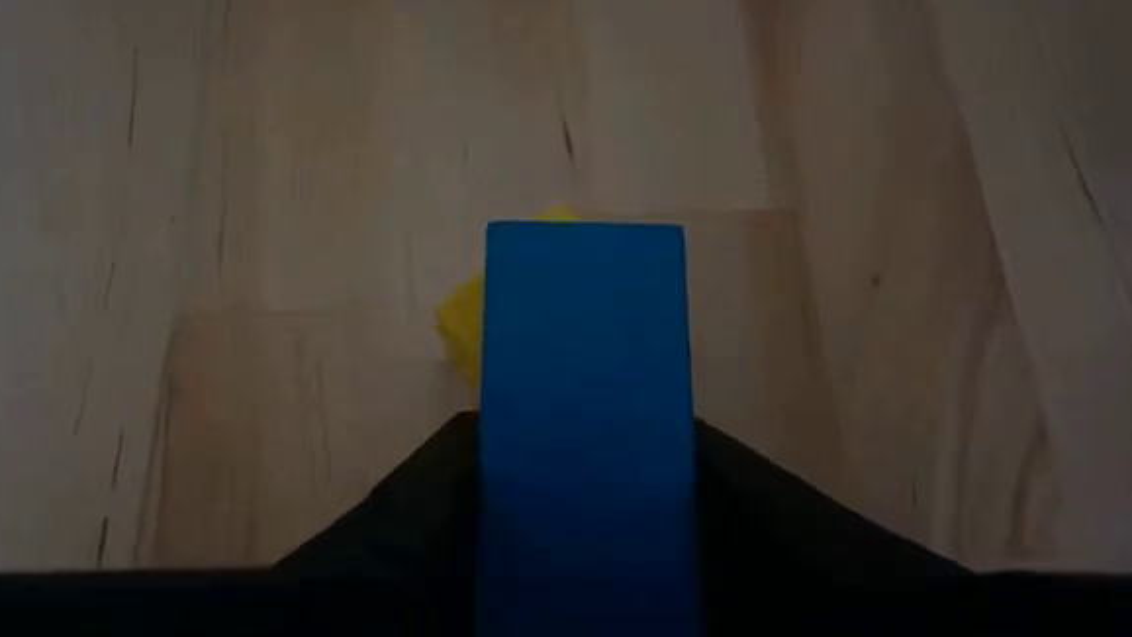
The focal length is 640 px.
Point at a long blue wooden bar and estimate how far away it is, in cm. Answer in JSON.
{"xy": [586, 432], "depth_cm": 9.1}
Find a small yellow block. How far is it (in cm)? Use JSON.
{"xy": [461, 318], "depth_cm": 12.9}
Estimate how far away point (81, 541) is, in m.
0.12
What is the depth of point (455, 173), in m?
0.15
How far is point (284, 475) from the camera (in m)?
0.13
